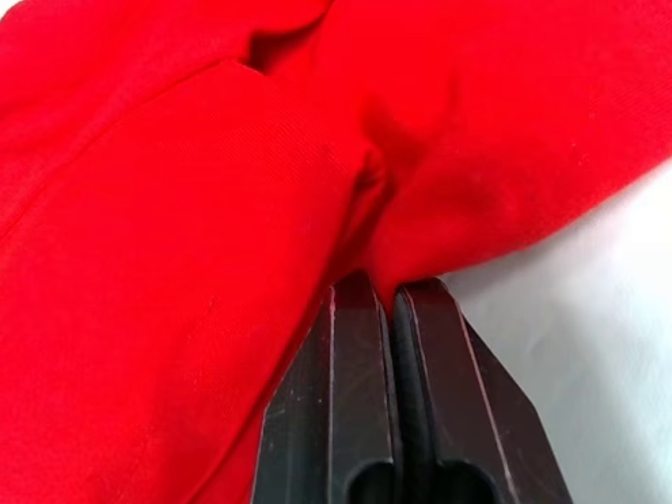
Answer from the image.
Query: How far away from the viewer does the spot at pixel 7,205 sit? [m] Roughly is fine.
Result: 0.14 metres.
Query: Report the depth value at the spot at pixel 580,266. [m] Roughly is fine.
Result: 0.09 metres from the camera.
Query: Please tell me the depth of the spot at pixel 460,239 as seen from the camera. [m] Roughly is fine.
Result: 0.08 metres from the camera.
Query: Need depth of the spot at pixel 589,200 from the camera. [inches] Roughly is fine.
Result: Somewhere near 3 inches.
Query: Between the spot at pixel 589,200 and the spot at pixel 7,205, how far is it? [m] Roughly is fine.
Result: About 0.14 metres, straight-line.
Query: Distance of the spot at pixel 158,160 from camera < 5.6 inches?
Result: Yes.
